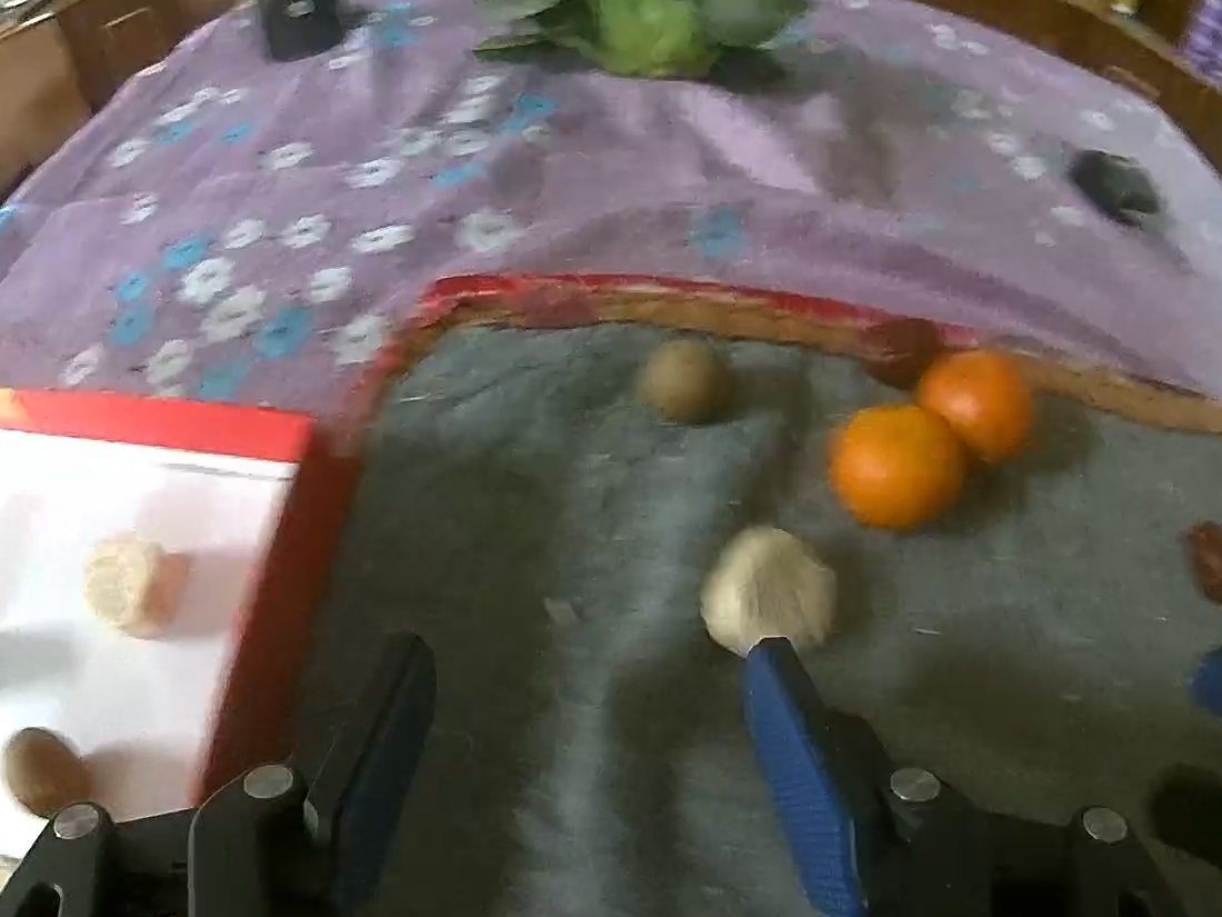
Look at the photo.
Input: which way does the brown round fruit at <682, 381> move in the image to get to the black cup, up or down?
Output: up
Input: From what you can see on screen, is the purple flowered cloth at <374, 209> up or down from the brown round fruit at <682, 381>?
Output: up
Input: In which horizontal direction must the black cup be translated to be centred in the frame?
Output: right
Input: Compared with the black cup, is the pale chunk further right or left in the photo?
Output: right
